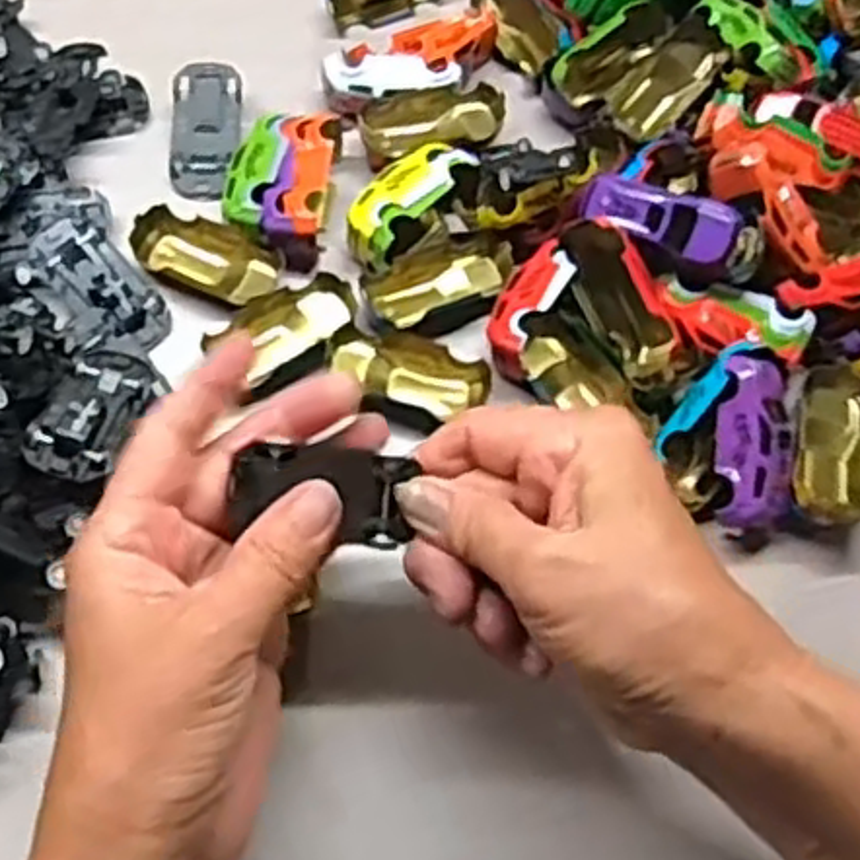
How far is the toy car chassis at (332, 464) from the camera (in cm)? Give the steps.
Edge pixels: (232, 462), (418, 472)
True size ≈ 5.8 cm
Size in pixels = √((418 − 232)² + (472 − 462)²) = 186 px
Focal length ≈ 1150 px
Distance from the camera = focal length × true size ÷ size in pixels = 1150 × 5.8 ÷ 186 = 35.9 cm
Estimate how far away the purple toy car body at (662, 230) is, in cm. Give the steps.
Edge pixels: (578, 208), (762, 256)
True size ≈ 7.5 cm
Size in pixels = √((762 − 578)² + (256 − 208)²) = 190 px
Distance from the camera = focal length × true size ÷ size in pixels = 1150 × 7.5 ÷ 190 = 45.4 cm
